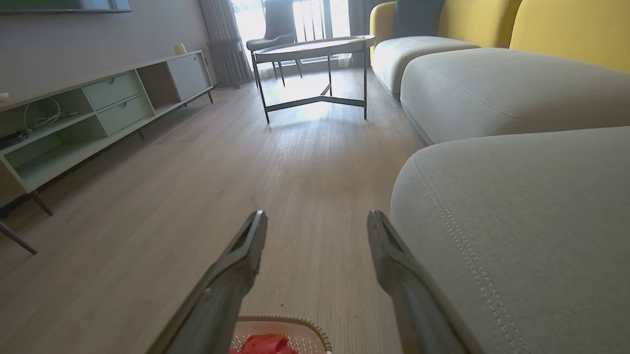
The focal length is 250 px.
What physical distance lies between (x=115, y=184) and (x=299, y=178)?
3.328 feet

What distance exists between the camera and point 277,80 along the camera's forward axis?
9.915 ft

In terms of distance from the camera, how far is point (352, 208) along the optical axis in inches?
34.47

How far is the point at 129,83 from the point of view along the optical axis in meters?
1.59

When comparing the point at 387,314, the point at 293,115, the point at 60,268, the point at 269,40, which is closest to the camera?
the point at 387,314

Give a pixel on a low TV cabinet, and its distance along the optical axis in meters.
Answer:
(89,111), 1.361 meters

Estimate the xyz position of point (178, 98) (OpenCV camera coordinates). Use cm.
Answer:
(-110.0, -63.3, 200.9)

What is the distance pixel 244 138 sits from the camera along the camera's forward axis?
5.218ft

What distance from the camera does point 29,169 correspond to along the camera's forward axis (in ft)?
3.94

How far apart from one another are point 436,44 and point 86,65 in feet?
7.81

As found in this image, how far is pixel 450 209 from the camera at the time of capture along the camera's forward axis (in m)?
0.34

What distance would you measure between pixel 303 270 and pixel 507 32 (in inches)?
66.51

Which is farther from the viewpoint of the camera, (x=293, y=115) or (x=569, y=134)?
(x=293, y=115)

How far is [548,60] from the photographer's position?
0.81m

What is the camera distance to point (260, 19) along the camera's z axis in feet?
10.39

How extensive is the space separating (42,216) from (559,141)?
6.149 feet

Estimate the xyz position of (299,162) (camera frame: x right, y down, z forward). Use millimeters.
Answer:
(-74, -70, 1215)

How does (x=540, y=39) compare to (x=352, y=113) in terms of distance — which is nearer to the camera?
(x=540, y=39)
